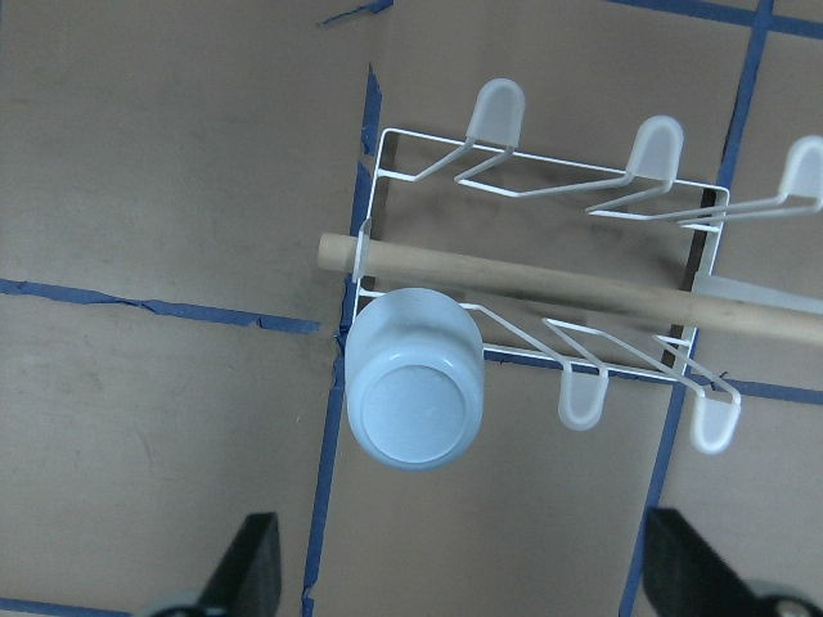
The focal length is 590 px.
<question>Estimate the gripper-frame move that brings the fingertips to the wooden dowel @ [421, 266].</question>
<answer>Left 1.0 cm; up 6.8 cm; forward 6.6 cm</answer>
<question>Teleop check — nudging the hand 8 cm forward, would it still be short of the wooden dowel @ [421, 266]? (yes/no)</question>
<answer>No</answer>
